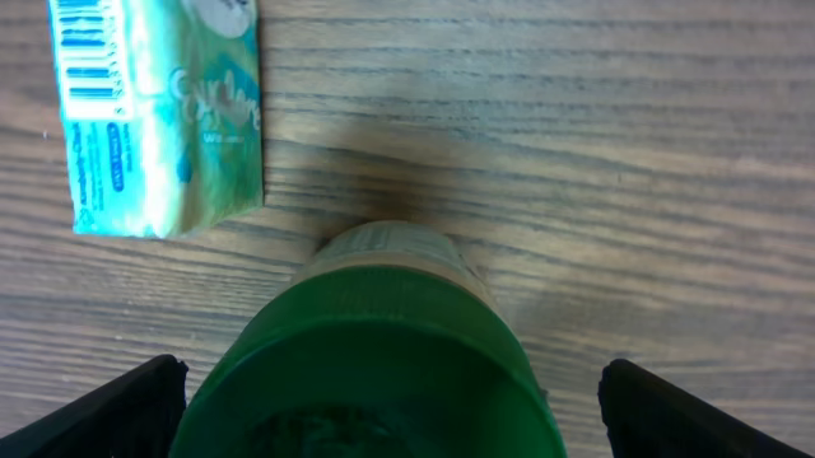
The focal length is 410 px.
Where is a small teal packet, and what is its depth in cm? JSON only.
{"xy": [157, 56], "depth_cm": 8.7}
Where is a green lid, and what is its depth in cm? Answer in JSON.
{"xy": [377, 347], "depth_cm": 6.3}
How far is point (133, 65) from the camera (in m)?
0.086
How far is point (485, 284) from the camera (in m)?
0.147
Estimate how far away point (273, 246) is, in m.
0.146
